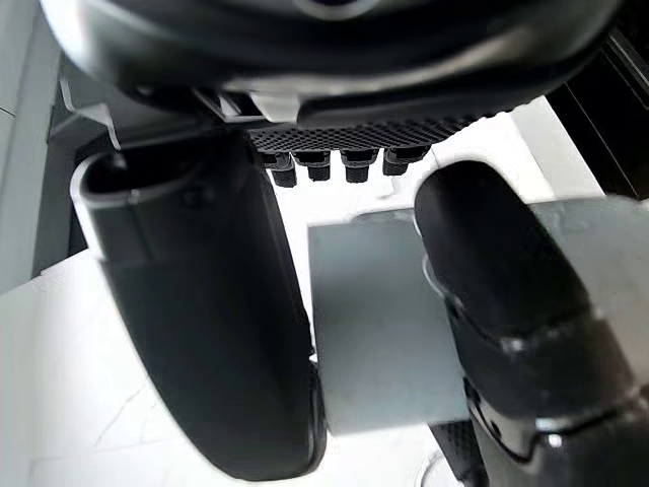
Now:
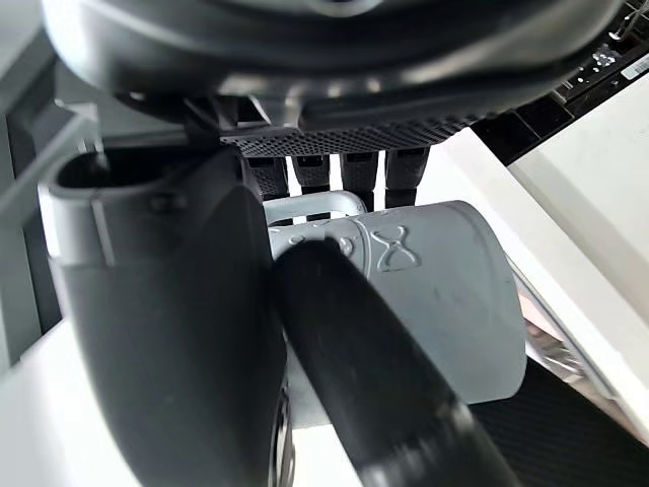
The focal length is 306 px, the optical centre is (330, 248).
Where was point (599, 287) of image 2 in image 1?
out of view
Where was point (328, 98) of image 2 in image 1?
on the gripper
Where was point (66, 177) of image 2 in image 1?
on the gripper
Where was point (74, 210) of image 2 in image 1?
moved
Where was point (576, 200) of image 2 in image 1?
out of view
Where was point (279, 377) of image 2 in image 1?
on the gripper
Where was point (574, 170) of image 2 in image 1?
out of view
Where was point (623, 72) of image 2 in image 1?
out of view
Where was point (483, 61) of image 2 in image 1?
on the gripper
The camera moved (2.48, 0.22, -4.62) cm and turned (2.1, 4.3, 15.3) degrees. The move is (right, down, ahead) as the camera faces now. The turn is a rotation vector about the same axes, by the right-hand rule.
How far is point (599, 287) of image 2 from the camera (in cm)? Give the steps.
Match in image 1: out of view, so can't triangulate
Estimated depth ~ 30.6 cm
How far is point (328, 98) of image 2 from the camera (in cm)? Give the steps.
Match in image 1: it moves with the camera, so can't triangulate
Estimated depth ~ 5.6 cm
